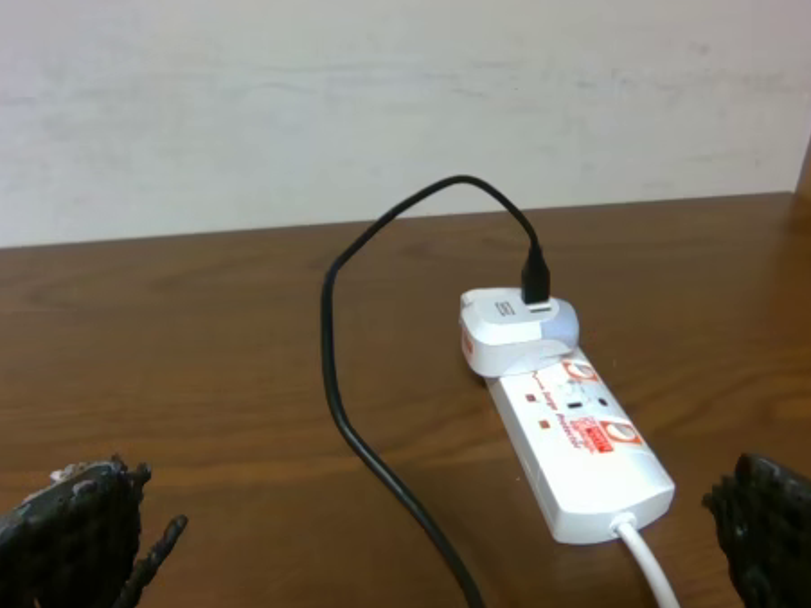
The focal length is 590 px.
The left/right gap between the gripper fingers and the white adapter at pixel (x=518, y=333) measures 6 cm right.
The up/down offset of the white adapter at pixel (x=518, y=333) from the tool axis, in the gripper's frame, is 9 cm down.
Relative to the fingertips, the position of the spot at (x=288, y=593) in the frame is lower.
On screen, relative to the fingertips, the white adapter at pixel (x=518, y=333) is higher.
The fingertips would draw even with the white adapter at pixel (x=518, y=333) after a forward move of 23 cm.
